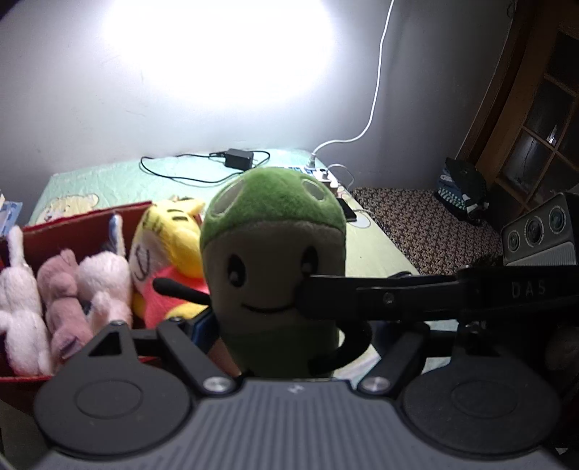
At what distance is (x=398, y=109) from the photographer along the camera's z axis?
2.781 ft

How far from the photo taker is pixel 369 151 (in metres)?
0.935

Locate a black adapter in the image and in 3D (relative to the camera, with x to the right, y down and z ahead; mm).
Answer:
(239, 158), at (-145, -200, 622)

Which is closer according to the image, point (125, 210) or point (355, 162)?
point (125, 210)

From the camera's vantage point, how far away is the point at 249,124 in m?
0.672

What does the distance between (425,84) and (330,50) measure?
44.5 centimetres

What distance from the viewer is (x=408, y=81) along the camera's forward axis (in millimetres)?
774

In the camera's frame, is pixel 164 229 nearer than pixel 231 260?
No

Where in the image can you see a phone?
(347, 212)

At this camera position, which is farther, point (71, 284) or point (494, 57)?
point (494, 57)

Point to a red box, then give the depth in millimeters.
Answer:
(72, 224), 235 millimeters

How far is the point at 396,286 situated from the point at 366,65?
81.1cm

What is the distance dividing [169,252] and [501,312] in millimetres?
245

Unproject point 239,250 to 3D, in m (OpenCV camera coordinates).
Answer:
(-0.022, 0.004, 0.100)

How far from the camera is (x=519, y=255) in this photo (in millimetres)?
147

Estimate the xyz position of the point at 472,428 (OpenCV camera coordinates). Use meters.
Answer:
(0.037, 0.041, 0.038)

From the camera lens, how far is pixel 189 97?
1.787ft

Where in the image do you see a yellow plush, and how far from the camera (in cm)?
[170,250], 22.5 cm

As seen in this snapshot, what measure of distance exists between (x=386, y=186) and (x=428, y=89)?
464 millimetres

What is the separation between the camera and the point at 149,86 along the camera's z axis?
473 millimetres

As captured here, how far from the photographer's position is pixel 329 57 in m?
0.616
